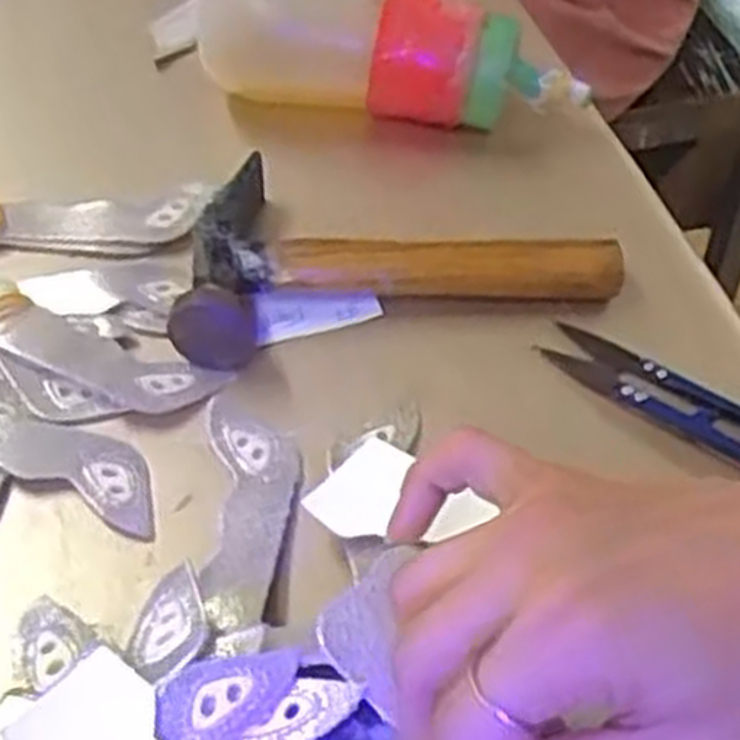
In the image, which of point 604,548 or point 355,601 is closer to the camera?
point 604,548

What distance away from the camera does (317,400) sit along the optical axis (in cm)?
39.7

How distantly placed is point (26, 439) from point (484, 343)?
16.0 centimetres

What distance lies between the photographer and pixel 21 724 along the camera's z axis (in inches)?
11.19

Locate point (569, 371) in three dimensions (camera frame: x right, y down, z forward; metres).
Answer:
(0.070, 0.001, 0.403)

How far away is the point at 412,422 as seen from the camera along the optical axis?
1.263 feet

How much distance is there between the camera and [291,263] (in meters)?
0.408

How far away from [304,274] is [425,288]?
44mm

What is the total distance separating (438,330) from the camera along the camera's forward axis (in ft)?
1.368

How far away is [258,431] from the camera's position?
38.2 centimetres

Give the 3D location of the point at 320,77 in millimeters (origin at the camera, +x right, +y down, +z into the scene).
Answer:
(-20, -120, 474)

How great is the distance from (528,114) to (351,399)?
0.155m

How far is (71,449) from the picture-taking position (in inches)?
14.81

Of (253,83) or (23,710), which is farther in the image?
(253,83)

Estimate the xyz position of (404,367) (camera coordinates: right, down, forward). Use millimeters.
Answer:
(13, -1, 408)

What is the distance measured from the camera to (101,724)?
0.939 feet

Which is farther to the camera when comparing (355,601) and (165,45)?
(165,45)

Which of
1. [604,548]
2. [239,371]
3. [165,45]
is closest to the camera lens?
[604,548]

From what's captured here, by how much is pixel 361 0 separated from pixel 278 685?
0.907 feet

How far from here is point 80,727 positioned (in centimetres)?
28.5

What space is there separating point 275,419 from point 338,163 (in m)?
0.139

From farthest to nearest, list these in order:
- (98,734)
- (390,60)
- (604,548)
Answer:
(390,60) > (98,734) > (604,548)

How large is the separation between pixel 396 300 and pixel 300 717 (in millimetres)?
171
